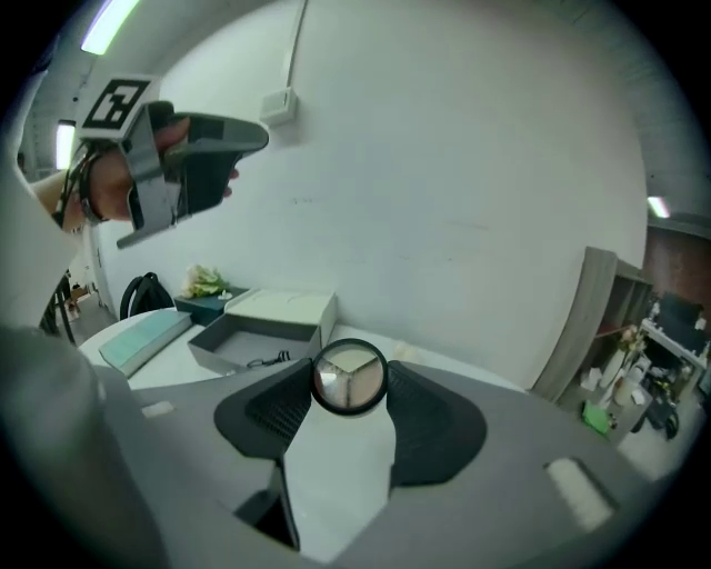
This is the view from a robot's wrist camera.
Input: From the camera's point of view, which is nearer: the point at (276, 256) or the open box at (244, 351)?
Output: The open box at (244, 351) sits closer.
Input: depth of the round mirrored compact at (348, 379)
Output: Roughly 4 in from the viewpoint.
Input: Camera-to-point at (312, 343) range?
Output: Around 11 in.
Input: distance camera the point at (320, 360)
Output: 4 in from the camera.
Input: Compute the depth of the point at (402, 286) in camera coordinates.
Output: Roughly 16 in.
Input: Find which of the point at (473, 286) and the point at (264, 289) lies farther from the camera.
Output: Probably the point at (264, 289).
